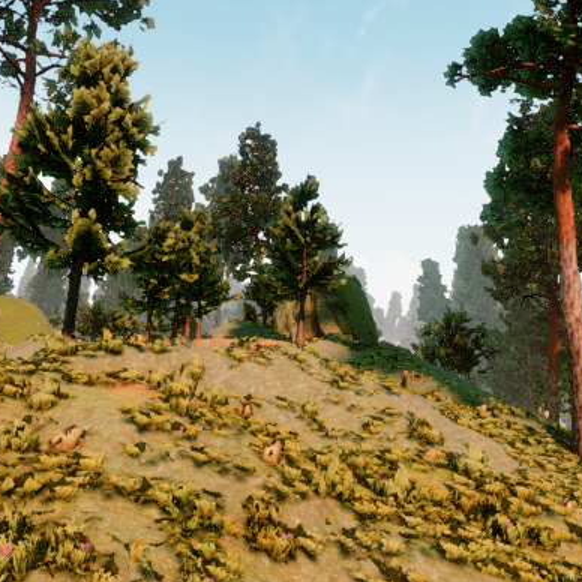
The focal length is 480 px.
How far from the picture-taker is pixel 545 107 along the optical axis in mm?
33546

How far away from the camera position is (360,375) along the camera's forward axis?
13.6m

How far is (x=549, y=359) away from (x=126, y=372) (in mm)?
58972

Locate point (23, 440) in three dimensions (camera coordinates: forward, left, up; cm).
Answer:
(608, 358, -197)

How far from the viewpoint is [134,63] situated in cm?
1482

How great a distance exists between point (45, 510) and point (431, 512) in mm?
5523

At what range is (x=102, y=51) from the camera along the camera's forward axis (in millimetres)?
14259

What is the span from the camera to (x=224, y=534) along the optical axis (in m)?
5.66

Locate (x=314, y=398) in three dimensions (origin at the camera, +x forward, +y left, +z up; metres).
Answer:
(11.82, -0.43, -2.48)

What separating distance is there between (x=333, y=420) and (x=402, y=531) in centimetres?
423

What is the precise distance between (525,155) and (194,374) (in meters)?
14.1

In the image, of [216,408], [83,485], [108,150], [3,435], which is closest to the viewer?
[83,485]

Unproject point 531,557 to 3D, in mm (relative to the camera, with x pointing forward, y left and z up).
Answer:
(7332, -3098, -3496)

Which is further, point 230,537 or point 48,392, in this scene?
point 48,392

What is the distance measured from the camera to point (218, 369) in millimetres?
11530

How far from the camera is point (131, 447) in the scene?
21.7ft

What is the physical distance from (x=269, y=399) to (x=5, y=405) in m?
5.43

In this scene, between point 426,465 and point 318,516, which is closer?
point 318,516

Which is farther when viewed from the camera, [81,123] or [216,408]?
[81,123]

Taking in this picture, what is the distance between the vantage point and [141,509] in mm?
5564

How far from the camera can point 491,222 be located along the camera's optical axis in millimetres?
19510

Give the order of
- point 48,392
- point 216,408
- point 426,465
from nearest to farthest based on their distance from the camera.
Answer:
point 48,392
point 216,408
point 426,465

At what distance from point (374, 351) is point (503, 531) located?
17.8 m
